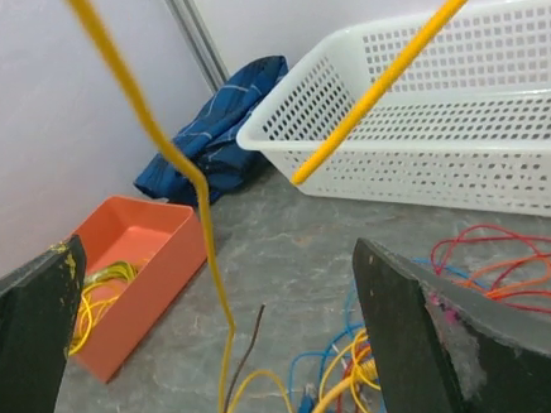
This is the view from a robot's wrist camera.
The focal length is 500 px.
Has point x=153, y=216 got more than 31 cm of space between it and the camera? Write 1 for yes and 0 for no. 1
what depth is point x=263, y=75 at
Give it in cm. 68.3 cm
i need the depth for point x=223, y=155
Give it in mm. 620 mm
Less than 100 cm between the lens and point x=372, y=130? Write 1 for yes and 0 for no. 1
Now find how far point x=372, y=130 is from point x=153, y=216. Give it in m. 0.297 m
